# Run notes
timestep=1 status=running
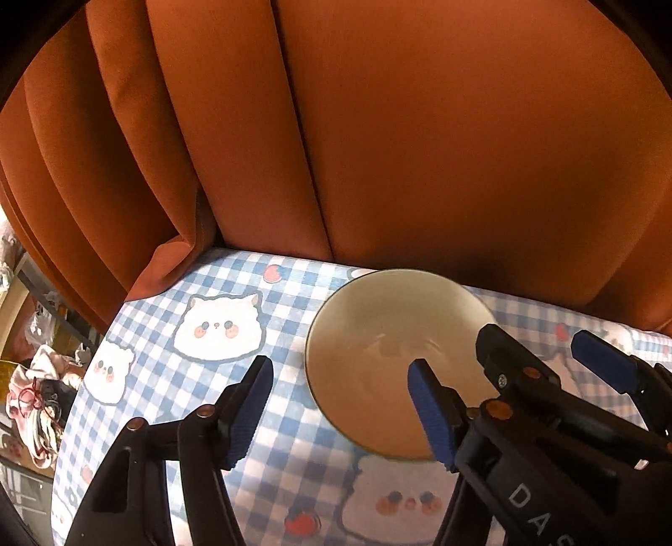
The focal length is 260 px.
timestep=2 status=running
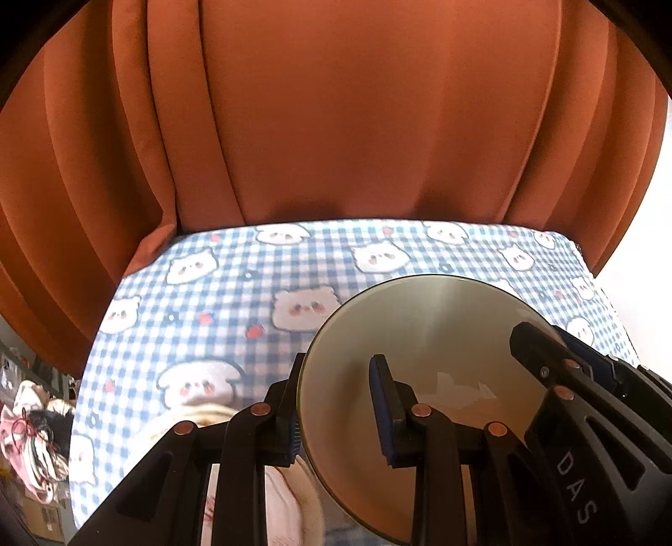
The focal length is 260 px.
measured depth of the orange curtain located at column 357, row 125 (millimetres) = 360
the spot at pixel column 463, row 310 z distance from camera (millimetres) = 132
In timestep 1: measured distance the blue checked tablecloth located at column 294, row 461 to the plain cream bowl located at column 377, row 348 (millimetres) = 112
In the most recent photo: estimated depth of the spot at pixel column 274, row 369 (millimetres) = 302
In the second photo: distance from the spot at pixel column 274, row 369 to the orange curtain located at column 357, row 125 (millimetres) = 390
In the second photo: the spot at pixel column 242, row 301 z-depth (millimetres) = 368
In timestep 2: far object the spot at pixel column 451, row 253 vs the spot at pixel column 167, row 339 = spot at pixel column 451, row 253
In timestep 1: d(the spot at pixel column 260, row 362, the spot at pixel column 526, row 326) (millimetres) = 271
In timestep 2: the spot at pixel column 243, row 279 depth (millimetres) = 399
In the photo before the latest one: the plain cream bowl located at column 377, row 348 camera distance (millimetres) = 196
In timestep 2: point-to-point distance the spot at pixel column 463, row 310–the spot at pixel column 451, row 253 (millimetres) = 385
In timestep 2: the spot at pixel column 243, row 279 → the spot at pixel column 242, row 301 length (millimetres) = 49
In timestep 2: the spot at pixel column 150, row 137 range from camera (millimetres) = 262
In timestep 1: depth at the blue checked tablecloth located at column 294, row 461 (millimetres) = 167
